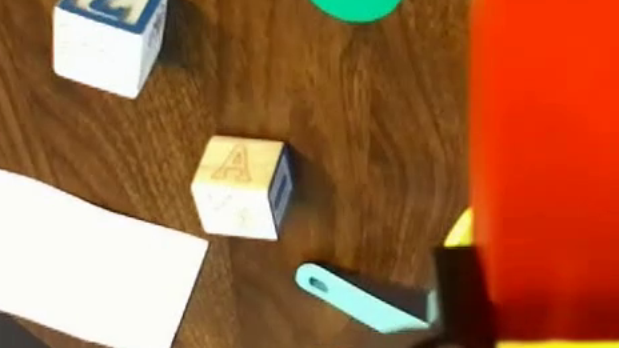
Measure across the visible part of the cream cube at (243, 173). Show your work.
Physical size ≈ 4.0 cm
Endpoints: (238, 236), (247, 137)
Size in the image = √((247 − 238)² + (236 − 137)²) = 99 px
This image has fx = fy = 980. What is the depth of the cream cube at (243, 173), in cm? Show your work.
Depth = focal length × physical size / size in the image = 980 × 4.0 / 99 = 39.6 cm
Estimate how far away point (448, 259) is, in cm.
16.1
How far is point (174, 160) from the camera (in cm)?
41.6
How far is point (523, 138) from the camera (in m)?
0.153
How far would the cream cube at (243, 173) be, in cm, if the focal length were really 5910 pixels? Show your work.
Depth = focal length × physical size / size in the image = 5910 × 4.0 / 99 = 238.8 cm
